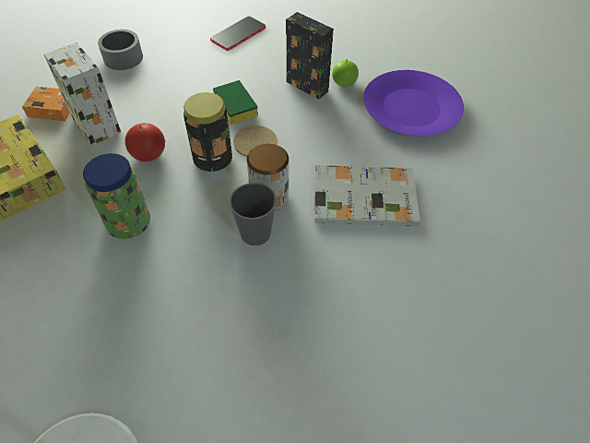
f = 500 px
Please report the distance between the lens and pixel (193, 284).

85.3 cm.

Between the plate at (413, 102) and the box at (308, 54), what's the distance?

26.0 cm.

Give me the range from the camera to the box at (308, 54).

107.1 cm.

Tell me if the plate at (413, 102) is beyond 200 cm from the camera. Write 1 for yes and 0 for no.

0

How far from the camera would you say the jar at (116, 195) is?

80.9 cm.

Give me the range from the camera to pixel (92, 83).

95.2 cm.

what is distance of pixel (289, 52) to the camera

110.4 cm.

